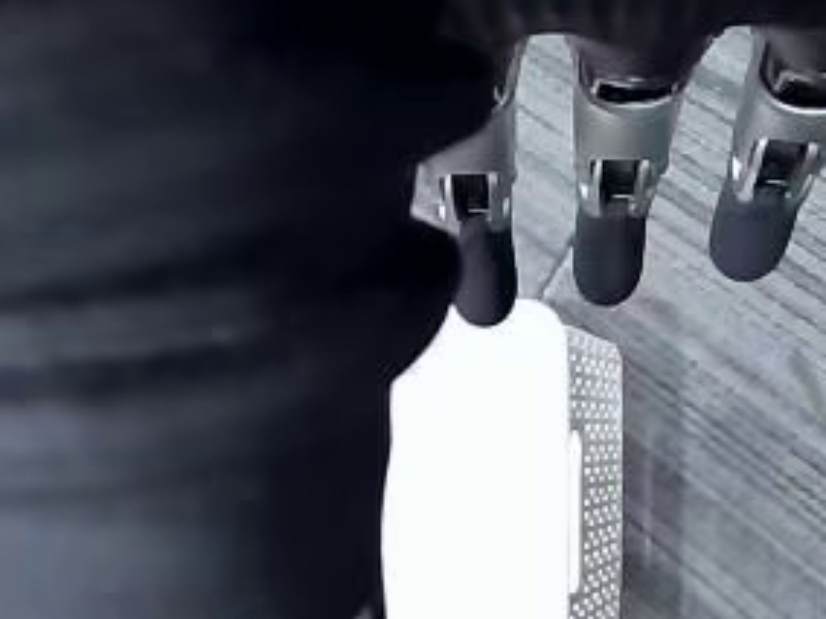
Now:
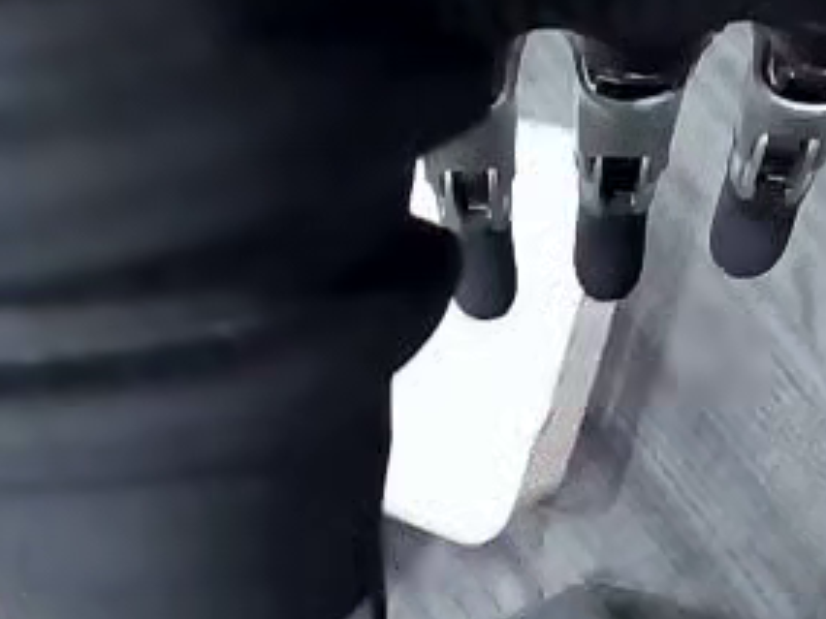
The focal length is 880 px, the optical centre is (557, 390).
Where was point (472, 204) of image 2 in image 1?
on the gripper
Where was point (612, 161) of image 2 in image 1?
on the gripper
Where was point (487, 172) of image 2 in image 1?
on the gripper
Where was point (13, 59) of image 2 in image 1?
on the gripper
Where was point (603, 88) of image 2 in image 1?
on the gripper
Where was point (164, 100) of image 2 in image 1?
on the gripper
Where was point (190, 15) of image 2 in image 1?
on the gripper
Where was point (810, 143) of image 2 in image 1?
on the gripper
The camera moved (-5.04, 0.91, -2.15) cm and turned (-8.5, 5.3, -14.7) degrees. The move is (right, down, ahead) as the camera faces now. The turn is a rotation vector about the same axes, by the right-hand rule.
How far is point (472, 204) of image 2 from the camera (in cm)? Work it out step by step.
Match in image 1: it moves with the camera, so can't triangulate
Depth ≈ 15.7 cm
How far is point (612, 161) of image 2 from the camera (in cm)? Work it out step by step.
Match in image 1: it moves with the camera, so can't triangulate
Depth ≈ 15.7 cm
